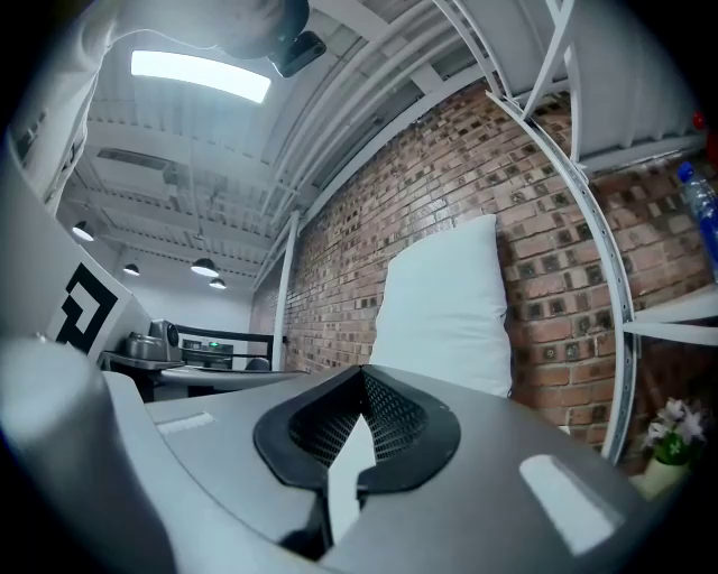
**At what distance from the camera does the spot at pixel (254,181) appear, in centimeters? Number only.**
170

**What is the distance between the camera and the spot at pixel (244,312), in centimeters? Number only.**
409

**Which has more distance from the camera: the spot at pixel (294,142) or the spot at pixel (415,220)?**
spot at pixel (294,142)

